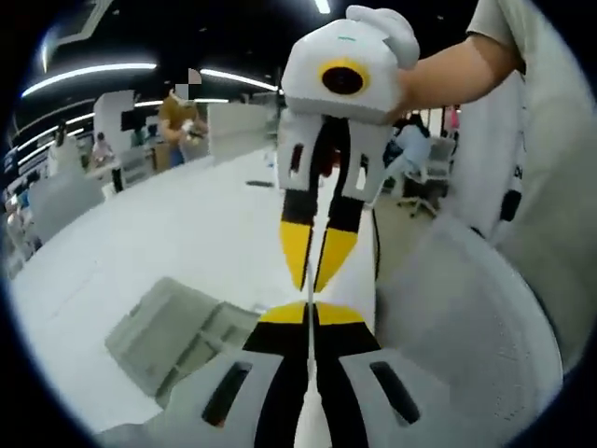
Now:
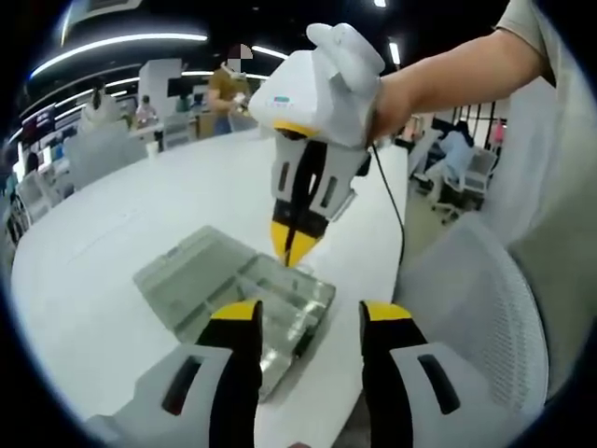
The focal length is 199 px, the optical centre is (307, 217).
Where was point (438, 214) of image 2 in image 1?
[406, 209]
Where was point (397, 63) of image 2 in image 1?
hidden
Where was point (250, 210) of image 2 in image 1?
[208, 249]
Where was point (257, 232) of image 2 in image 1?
[217, 277]
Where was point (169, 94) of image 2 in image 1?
[123, 128]
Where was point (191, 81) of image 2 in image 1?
[144, 112]
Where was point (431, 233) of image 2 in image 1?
[404, 232]
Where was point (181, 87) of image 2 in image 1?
[135, 119]
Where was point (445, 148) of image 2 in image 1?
[402, 144]
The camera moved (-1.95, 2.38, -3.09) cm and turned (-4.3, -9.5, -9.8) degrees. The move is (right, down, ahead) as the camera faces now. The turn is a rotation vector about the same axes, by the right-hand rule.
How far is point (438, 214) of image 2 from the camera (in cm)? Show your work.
Same point in image 1: (406, 209)
Lens distortion: too large to triangulate
Estimated depth ≈ 238.1 cm
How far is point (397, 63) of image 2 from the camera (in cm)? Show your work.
Same point in image 1: hidden, so can't triangulate
Estimated depth ≈ 334.9 cm
